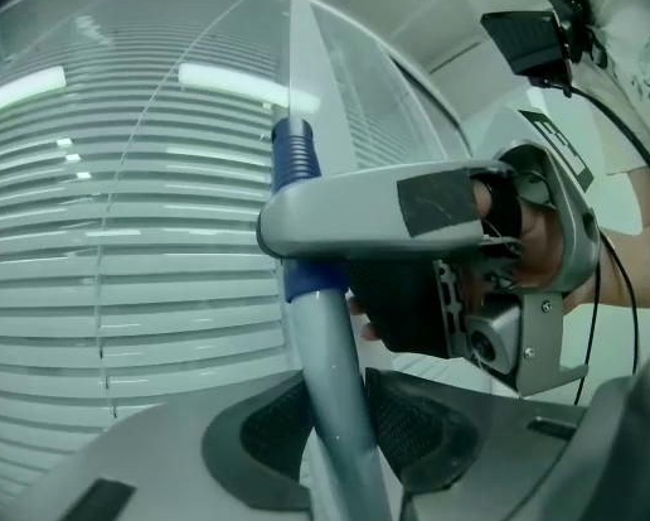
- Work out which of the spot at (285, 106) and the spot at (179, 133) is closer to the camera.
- The spot at (285, 106) and the spot at (179, 133) differ in depth, and the closer of them is the spot at (179, 133).
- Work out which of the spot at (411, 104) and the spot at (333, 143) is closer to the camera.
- The spot at (411, 104) and the spot at (333, 143) differ in depth, and the closer of them is the spot at (333, 143).
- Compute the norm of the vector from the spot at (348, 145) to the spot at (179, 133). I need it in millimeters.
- A straight line from the spot at (348, 145) to the spot at (179, 133) would be 210 millimeters long.
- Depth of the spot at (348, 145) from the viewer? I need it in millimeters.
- The spot at (348, 145) sits 248 millimeters from the camera.
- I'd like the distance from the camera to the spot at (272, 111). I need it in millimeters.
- The camera sees the spot at (272, 111) at a depth of 225 millimeters.
